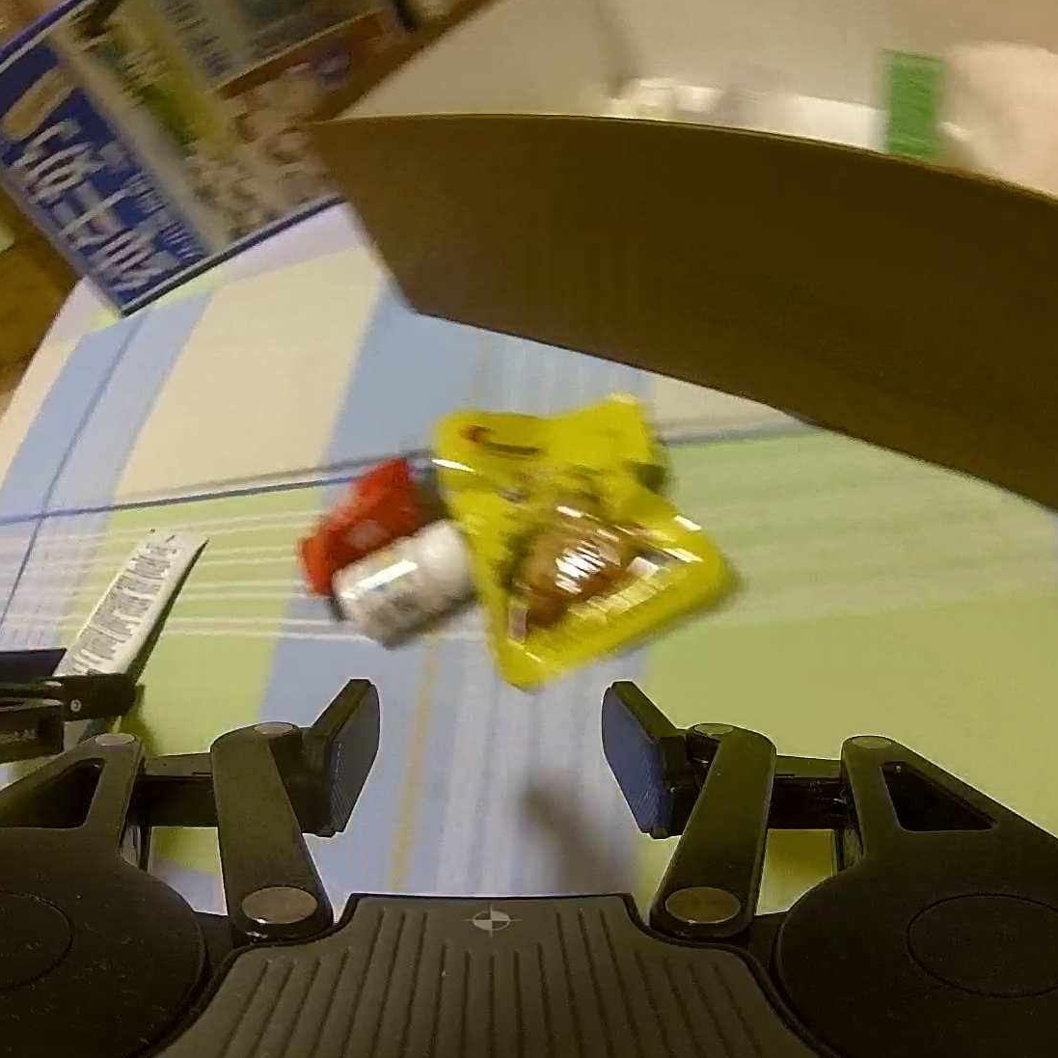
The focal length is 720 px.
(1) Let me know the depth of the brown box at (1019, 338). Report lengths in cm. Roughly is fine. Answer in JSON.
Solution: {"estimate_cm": 15}
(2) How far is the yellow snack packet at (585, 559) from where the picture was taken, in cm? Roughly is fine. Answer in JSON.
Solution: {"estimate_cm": 23}
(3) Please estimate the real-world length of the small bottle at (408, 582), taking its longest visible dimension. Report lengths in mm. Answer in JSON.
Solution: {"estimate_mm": 49}
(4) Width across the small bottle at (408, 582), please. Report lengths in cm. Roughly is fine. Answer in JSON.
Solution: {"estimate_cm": 3}
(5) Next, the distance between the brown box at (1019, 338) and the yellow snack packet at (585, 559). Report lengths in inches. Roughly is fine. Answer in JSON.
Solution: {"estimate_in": 6}
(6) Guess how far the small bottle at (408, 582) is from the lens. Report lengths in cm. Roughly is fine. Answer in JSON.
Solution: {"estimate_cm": 25}
